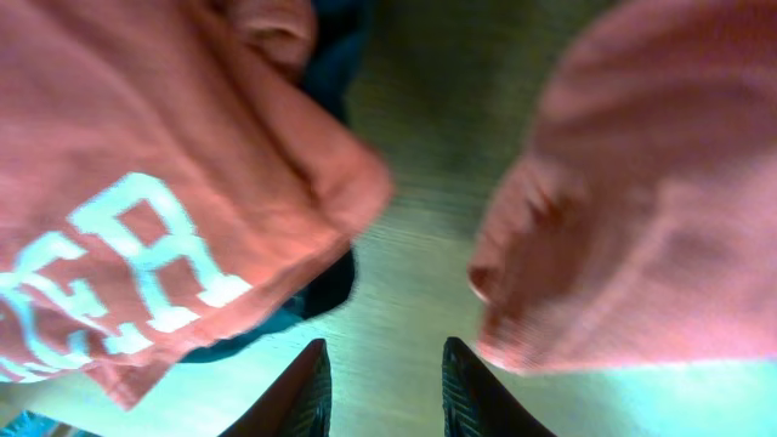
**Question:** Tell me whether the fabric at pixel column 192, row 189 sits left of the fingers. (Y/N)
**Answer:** Y

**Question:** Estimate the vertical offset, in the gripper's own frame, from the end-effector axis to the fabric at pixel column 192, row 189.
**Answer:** up: 2.8 cm

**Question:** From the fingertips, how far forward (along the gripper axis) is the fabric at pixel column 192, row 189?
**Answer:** 4.0 cm

